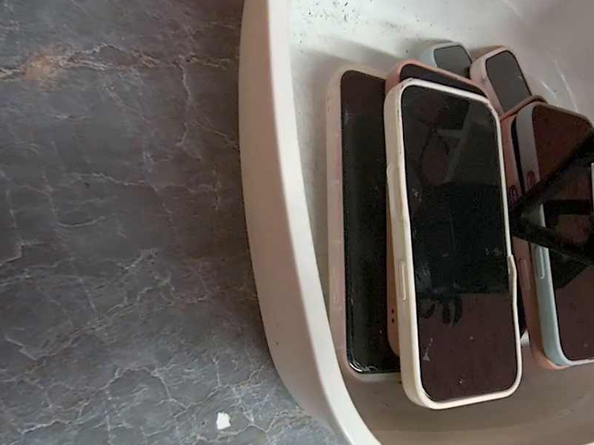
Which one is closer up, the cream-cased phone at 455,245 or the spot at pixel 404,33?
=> Going with the cream-cased phone at 455,245.
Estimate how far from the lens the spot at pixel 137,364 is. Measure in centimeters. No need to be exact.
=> 21 cm, roughly.
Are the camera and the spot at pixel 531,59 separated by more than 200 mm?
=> Yep.
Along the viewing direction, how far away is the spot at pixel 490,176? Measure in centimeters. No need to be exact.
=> Its depth is about 27 cm.
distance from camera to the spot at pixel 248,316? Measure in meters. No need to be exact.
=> 0.24 m.
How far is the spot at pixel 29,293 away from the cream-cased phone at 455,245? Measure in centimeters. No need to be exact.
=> Just about 19 cm.
